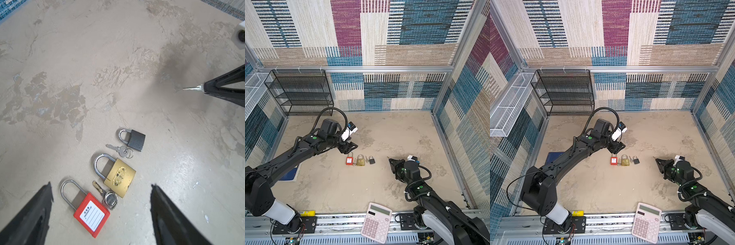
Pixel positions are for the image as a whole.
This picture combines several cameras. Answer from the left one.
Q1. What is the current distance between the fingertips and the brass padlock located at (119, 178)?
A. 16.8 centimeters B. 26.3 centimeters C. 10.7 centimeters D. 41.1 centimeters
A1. A. 16.8 centimeters

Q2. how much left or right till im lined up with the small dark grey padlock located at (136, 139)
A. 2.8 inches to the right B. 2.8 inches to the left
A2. A. 2.8 inches to the right

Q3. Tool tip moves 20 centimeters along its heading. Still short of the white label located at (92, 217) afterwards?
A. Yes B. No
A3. B. No

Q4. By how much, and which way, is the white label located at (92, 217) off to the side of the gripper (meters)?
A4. 0.011 meters to the left

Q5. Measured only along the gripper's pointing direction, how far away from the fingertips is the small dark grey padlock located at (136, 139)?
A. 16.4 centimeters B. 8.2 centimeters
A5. A. 16.4 centimeters

